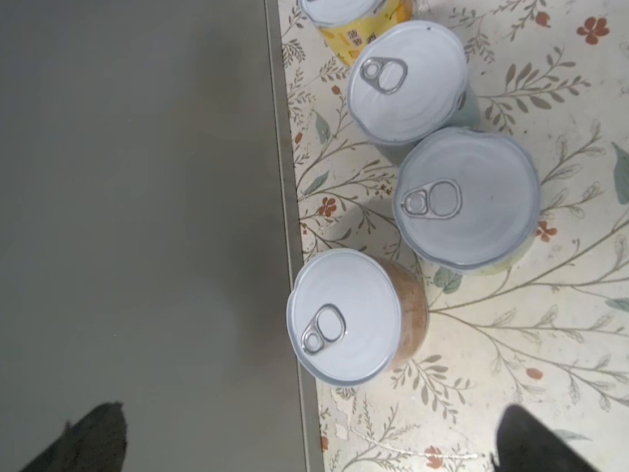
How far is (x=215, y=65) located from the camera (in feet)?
0.876

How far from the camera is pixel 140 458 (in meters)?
0.169

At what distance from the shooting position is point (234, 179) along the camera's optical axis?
10.35 inches

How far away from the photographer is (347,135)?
1.033ft

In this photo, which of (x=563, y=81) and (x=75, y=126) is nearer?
(x=75, y=126)

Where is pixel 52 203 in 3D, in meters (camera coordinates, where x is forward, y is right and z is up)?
(0.151, -0.105, 0.013)

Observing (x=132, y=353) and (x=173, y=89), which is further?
(x=173, y=89)

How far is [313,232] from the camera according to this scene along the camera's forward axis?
319 mm

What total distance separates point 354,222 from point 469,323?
10.5 cm

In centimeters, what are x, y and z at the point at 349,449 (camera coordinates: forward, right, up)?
(28.2, 2.4, -14.1)

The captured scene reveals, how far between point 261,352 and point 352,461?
101mm

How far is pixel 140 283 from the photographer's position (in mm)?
182

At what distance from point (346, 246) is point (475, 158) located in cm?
12.4

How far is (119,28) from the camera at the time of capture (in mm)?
195

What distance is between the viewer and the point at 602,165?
228 millimetres

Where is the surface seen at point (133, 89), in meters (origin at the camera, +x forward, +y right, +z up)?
(0.196, -0.096, 0.073)

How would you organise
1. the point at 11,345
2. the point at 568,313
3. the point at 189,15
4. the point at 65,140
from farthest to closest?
the point at 189,15, the point at 568,313, the point at 65,140, the point at 11,345

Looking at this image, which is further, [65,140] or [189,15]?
[189,15]

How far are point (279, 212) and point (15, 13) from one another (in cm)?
19.9

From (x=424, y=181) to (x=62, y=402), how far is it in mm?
193

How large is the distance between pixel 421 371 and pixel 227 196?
171 millimetres

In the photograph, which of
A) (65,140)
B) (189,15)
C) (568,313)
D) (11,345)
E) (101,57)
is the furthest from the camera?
(189,15)

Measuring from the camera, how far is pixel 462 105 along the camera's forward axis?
8.66 inches
